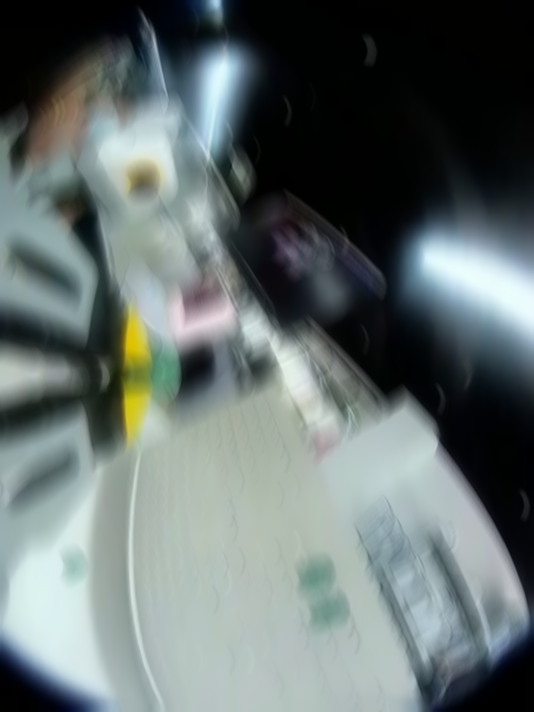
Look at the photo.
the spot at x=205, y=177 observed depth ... 4.16 m.
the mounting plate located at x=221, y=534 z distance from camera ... 0.27 m.
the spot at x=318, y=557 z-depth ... 0.21 m.
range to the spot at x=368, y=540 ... 1.83 m.
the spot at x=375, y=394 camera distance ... 3.68 m.
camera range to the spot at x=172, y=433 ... 0.48 m.
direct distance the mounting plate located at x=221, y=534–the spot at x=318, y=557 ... 0.14 m.
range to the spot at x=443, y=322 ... 1.74 m.
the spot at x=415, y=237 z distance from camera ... 1.57 m.
